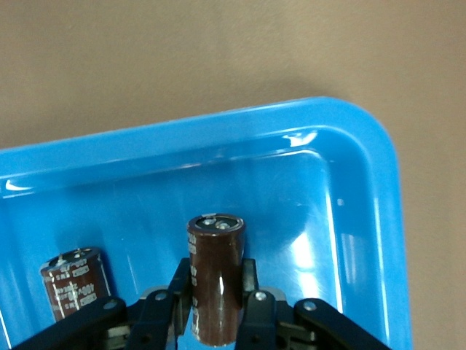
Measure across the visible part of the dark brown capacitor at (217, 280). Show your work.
Actual size ≈ 2.5 cm
Opposite edges: (191, 280), (242, 280)
Apparent size = 242 - 191 = 51 px
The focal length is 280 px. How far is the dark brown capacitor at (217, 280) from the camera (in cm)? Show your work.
Distance from the camera = focal length · actual size / apparent size = 280 · 2.5 / 51 = 13.7 cm
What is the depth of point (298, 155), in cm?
15.7
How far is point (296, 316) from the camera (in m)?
0.109
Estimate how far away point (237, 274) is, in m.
0.136
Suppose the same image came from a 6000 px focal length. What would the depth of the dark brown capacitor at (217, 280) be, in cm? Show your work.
Distance from the camera = focal length · actual size / apparent size = 6000 · 2.5 / 51 = 294.1 cm
